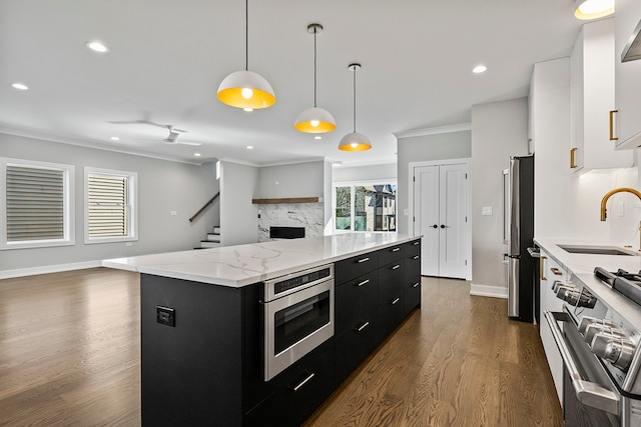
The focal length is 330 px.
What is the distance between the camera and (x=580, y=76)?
9.05 feet

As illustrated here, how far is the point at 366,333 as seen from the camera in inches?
95.3

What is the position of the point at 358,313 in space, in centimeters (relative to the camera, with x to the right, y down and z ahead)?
(26, 69, 227)

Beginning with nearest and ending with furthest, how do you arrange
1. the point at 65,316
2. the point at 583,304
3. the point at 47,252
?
the point at 583,304 < the point at 65,316 < the point at 47,252

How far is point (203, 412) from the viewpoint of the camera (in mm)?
1412

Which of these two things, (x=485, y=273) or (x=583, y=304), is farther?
(x=485, y=273)

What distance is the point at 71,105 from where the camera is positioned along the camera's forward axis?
4410 millimetres

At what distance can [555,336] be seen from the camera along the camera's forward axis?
3.85ft

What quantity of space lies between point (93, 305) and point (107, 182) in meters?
4.05

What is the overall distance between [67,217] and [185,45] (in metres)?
5.38

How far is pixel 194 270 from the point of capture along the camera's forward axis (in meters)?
1.49

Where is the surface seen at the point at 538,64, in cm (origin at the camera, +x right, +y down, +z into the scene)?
(216, -148, 327)

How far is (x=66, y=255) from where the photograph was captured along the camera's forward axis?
6.40 m

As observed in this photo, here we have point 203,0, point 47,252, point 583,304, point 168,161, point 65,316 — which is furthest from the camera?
point 168,161

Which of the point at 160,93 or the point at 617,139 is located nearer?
the point at 617,139

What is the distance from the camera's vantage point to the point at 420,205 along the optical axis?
5719mm

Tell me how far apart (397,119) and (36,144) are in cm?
643

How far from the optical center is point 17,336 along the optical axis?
3.03 meters

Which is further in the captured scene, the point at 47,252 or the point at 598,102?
the point at 47,252

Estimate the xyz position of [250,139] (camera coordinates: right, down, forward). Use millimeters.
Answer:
(-1373, -1461, 6504)

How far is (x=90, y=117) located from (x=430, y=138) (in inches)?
211

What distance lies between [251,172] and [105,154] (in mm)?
3581

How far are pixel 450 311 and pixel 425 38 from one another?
2.82 meters
